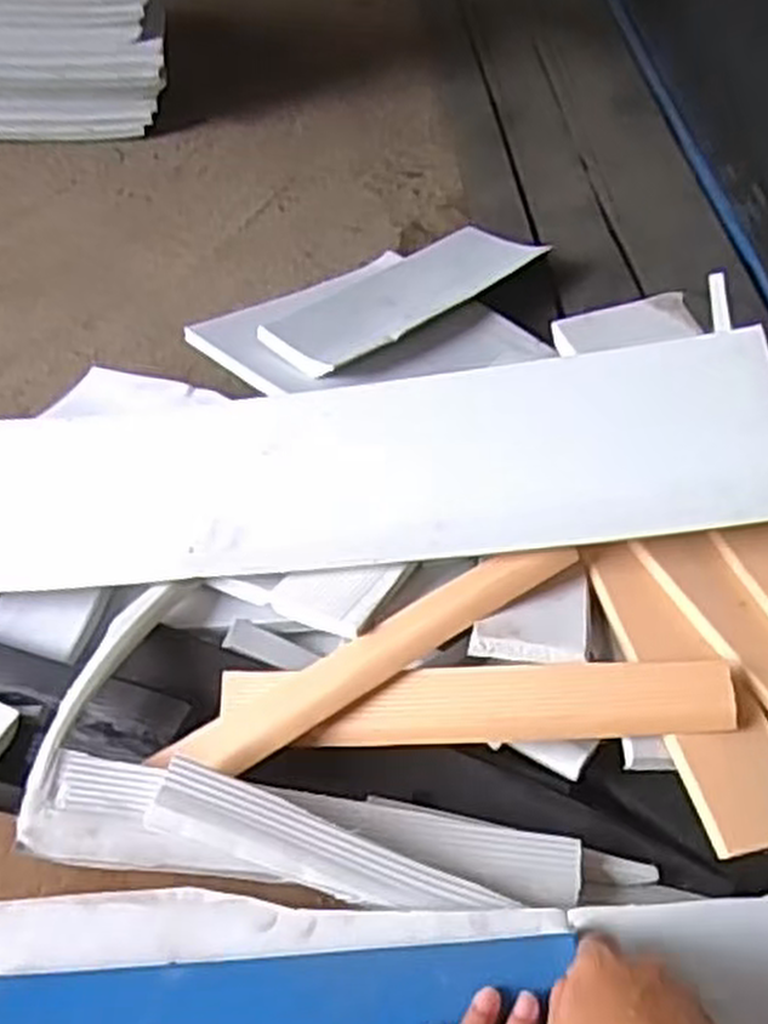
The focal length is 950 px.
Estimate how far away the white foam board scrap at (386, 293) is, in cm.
80.6
